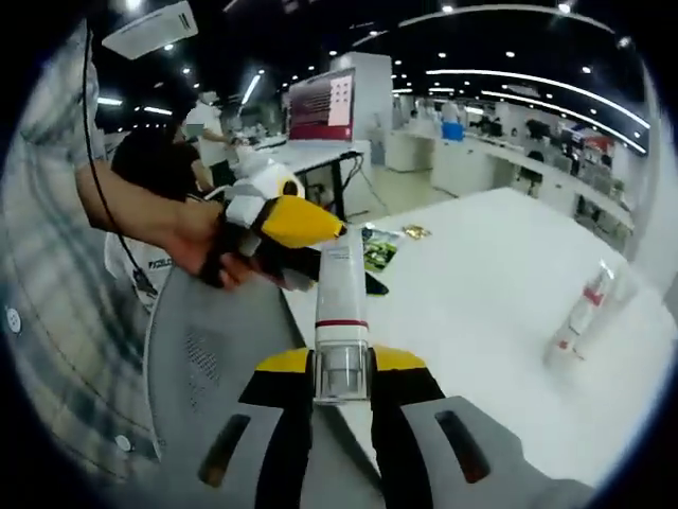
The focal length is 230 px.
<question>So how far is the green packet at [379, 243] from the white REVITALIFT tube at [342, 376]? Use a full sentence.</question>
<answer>The estimated distance from the white REVITALIFT tube at [342, 376] to the green packet at [379, 243] is 42.4 cm.</answer>
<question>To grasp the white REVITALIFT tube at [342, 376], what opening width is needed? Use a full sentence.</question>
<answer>The estimated width of the white REVITALIFT tube at [342, 376] is 2.5 cm.</answer>
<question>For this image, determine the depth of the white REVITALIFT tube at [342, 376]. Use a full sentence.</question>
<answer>The distance from the camera to the white REVITALIFT tube at [342, 376] comes out to 9.3 cm.</answer>
